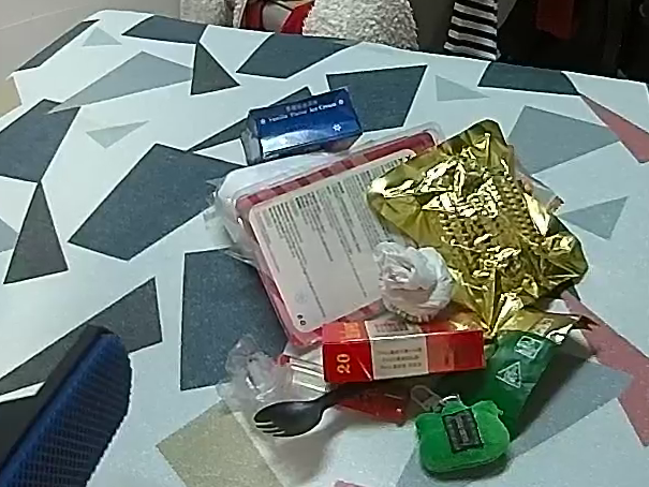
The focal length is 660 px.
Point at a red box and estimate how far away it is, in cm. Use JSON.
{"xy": [364, 350], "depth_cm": 34.3}
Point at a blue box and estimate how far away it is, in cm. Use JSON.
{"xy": [310, 122], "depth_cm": 49.1}
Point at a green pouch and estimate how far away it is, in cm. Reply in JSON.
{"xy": [459, 437], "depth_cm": 32.4}
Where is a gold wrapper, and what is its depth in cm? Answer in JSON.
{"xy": [459, 200], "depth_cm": 44.1}
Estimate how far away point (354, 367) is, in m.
0.342
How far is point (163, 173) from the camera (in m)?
0.559
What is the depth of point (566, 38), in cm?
120.8
